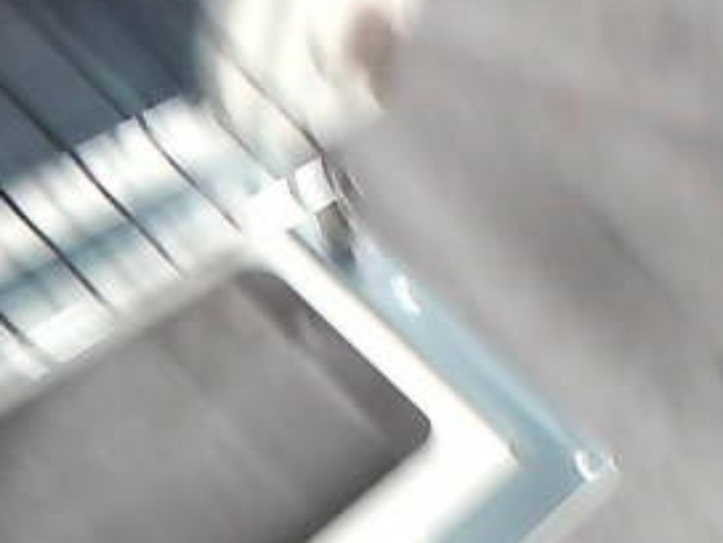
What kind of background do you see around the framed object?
It is a blurry, plain grey background that I can't identify clearly.
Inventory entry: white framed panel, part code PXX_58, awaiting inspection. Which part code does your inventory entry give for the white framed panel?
PXX_58
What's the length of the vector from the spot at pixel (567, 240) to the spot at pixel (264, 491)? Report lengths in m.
0.170
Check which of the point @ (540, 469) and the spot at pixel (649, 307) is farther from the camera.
spot at pixel (649, 307)
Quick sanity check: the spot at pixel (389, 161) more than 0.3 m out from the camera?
Yes
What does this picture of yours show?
It shows a blurry close-up of the corner of a white and pale blue framed object, with thin dark lines beside it and a grey background.
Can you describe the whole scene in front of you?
I see a blurry, tilted close-up of a white frame with a rounded-corner opening or panel that looks grey, and a pale blue edge along its outer side. Thin dark lines cross a bright white and bluish area at the upper left, with a pale cream shape with a brownish spot near the top. The rest of the view is a smeared grey background.
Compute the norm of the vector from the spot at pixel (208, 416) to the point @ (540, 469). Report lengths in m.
0.107
